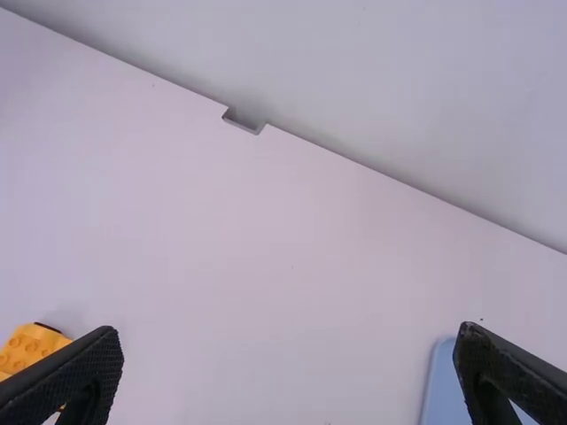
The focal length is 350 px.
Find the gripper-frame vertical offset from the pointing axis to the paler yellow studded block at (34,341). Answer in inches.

Down by 6.6 in

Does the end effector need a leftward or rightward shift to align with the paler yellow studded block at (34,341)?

Left

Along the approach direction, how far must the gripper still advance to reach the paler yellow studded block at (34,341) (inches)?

6.4 in

